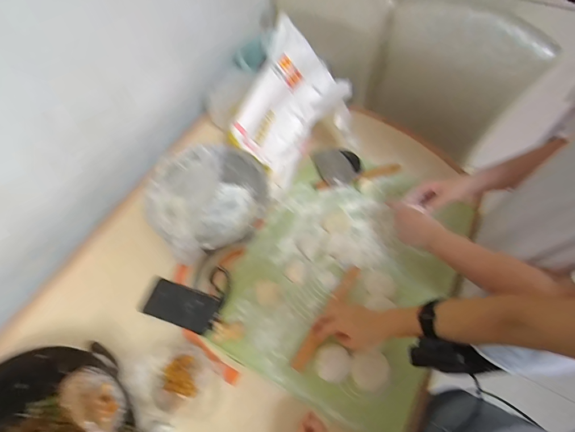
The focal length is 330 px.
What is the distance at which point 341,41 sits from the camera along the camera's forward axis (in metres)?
1.38

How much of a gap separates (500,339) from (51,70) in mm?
999

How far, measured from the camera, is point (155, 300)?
2.431 ft

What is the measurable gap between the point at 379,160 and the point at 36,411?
1.02 m

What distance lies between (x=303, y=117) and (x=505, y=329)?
516mm

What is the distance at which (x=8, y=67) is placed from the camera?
714mm

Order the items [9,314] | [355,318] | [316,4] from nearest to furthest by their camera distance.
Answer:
[355,318] < [9,314] < [316,4]

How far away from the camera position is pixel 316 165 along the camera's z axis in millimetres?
899

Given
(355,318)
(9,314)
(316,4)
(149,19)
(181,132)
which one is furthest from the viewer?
(316,4)

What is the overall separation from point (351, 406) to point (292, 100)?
625mm

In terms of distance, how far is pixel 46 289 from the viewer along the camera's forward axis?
2.539ft

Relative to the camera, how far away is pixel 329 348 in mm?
671

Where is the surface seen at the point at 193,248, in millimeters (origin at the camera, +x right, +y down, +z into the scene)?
(-198, 67, 695)

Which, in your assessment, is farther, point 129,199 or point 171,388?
point 129,199

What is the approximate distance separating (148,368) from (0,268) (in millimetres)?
413

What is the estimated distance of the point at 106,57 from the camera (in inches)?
31.13

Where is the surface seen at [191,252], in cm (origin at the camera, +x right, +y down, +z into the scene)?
(-20.1, 7.6, 69.5)

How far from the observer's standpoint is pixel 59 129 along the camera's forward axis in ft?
2.57

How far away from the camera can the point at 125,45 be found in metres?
0.81

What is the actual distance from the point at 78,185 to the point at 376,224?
756 mm

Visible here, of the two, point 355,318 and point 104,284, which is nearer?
point 355,318

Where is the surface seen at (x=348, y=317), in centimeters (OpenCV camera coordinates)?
(11.3, 19.0, 61.9)

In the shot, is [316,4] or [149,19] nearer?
[149,19]
